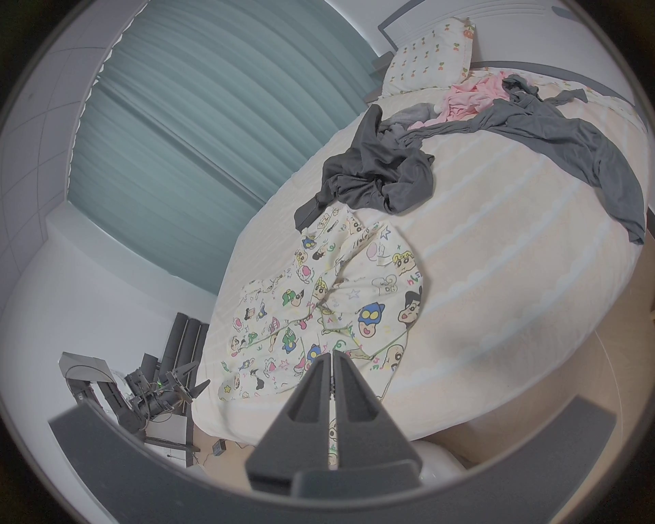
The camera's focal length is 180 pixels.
Which is closer: the surface at x=425, y=302, the surface at x=282, y=193? Reply in plain English.
=> The surface at x=425, y=302, it seems.
Estimate how far from the lens the surface at x=241, y=172 is. Give it in m. Reply in plain English.
=> 1.39 metres from the camera.
Give me the depth of the surface at x=199, y=324. Give it in m. Reply in plain English.
=> Around 1.90 metres.
How far off is the surface at x=229, y=227 from whoever took this picture? Give it in m. Reply in plain English.
=> Looks like 1.73 metres.
farther from camera: the surface at x=438, y=398 than the surface at x=182, y=275?
=> no
Can you measure the surface at x=229, y=227 to the surface at x=199, y=324? Give it in m. Reply in plain English.
=> Approximately 1.33 metres.
